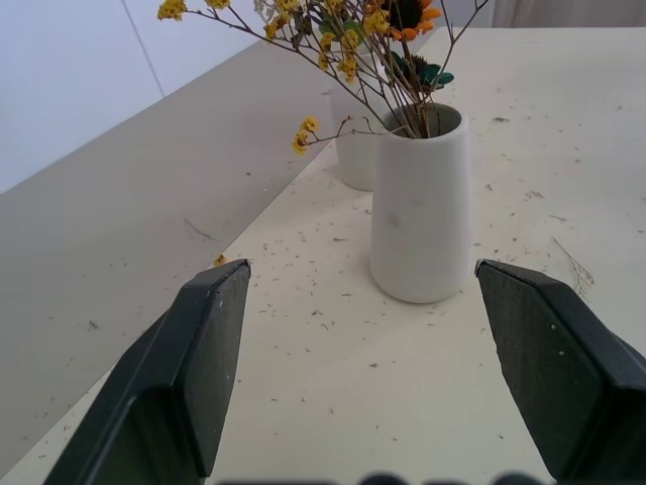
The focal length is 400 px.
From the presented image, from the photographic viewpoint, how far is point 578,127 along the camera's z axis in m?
0.458

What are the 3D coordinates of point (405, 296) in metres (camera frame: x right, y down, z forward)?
(0.062, 0.038, 0.303)

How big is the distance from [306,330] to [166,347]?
0.820 feet

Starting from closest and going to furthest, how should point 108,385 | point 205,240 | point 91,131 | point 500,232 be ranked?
point 108,385, point 500,232, point 205,240, point 91,131

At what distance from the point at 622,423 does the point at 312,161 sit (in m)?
0.450

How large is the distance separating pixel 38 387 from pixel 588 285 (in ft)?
1.424

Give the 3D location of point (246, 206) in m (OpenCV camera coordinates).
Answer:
(-0.085, -0.044, 0.440)

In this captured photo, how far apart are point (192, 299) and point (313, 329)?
0.791ft

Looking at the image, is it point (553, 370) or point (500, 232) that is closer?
point (553, 370)

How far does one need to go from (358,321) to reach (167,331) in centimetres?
25.0

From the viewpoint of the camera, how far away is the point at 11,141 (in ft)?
1.770

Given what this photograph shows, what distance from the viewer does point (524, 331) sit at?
3.22 inches

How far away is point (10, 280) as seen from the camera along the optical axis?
0.409 meters

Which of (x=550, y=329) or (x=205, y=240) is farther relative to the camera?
(x=205, y=240)

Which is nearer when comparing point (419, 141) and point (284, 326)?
point (419, 141)

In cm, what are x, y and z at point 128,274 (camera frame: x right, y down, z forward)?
(-19.2, 2.7, 38.9)

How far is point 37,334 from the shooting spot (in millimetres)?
350

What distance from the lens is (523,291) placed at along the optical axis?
82mm

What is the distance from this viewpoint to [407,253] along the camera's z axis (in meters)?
0.275

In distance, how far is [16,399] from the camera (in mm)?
305

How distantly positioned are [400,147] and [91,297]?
317 millimetres

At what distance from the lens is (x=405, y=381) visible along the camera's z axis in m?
0.269

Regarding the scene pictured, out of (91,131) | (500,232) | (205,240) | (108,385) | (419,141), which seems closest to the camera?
(108,385)
